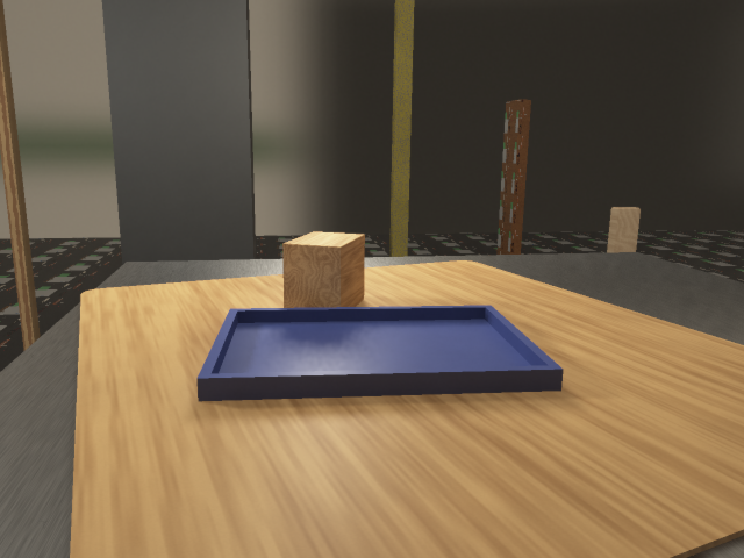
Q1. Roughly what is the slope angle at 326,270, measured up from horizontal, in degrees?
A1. 90

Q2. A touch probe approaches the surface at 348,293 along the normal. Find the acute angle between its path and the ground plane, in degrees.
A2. 0

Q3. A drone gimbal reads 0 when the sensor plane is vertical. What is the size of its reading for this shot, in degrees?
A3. 13

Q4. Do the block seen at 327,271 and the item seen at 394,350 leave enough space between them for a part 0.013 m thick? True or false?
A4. false

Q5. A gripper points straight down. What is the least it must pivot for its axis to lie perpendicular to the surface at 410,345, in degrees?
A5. 0

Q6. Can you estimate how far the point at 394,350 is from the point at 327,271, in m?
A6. 0.086

